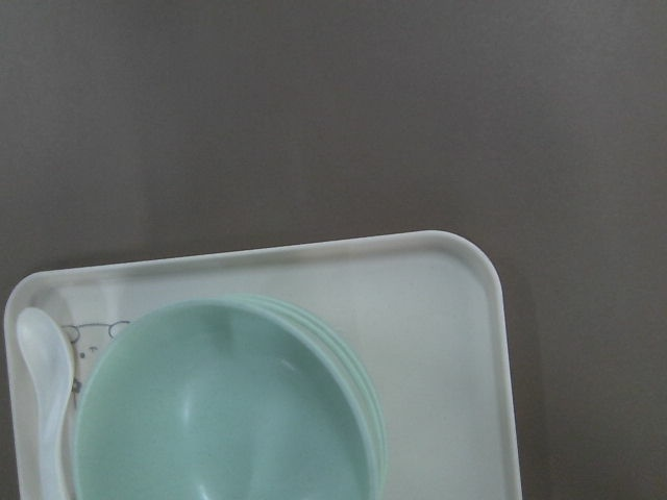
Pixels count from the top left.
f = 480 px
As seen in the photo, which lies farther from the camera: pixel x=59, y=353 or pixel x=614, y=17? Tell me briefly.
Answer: I think pixel x=59, y=353.
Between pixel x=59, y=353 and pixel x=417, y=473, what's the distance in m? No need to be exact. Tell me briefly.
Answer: Around 0.22 m, point to point.
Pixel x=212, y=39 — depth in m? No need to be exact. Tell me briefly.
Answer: Roughly 0.29 m.
